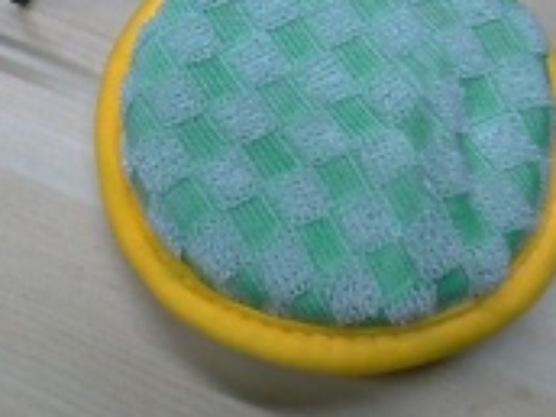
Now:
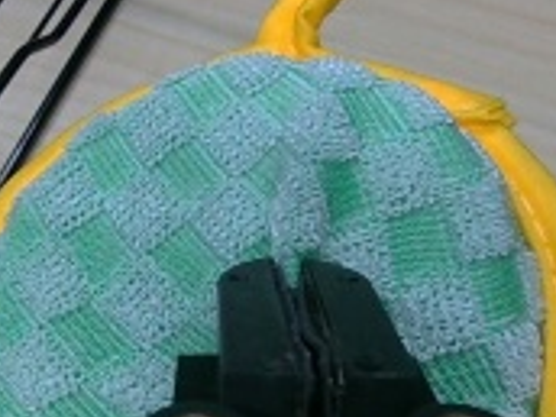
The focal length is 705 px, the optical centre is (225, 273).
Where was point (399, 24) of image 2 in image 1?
out of view
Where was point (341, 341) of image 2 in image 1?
on the gripper
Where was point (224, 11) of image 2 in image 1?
out of view
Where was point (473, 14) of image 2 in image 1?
out of view
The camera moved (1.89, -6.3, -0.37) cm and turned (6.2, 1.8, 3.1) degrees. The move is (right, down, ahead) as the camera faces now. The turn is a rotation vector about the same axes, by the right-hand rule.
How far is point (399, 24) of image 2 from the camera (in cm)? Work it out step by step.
In image 1: out of view, so can't triangulate
Depth ≈ 26.0 cm
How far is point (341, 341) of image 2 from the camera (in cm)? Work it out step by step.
In image 1: it moves with the camera, so can't triangulate
Depth ≈ 8.2 cm
